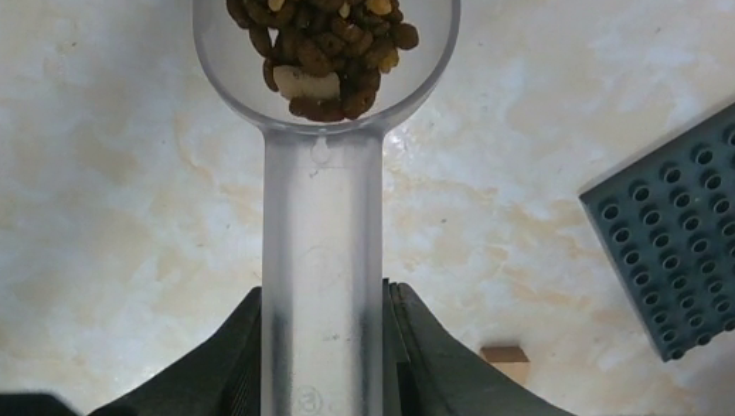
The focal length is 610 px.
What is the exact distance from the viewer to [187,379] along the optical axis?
85mm

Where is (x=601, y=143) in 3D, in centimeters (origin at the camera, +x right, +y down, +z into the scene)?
(10.8, -3.0, 29.2)

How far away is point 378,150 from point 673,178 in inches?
8.62

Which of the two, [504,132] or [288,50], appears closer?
[288,50]

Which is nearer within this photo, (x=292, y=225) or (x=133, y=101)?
(x=292, y=225)

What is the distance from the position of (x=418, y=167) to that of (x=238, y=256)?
0.308 feet

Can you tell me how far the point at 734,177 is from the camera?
1.000 ft

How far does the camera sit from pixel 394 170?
0.918 feet

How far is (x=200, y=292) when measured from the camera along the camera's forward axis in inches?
11.51

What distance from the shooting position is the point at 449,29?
0.415ft

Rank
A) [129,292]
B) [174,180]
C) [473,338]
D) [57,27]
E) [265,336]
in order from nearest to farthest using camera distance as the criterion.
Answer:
1. [265,336]
2. [57,27]
3. [174,180]
4. [129,292]
5. [473,338]

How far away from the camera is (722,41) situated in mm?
278

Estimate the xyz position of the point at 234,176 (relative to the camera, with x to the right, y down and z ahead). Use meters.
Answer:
(-0.059, -0.014, 0.267)

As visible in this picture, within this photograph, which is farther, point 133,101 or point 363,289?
point 133,101

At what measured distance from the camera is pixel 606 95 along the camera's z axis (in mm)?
281

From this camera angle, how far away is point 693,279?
332mm

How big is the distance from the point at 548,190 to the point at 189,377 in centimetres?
24.4

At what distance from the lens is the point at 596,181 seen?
11.90 inches

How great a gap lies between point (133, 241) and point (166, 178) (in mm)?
36

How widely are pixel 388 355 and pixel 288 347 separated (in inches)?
0.79

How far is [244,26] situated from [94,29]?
5.44 inches

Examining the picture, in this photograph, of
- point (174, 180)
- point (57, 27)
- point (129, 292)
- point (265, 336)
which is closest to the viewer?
point (265, 336)

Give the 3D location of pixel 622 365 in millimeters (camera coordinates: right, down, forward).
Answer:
(150, 93, 367)
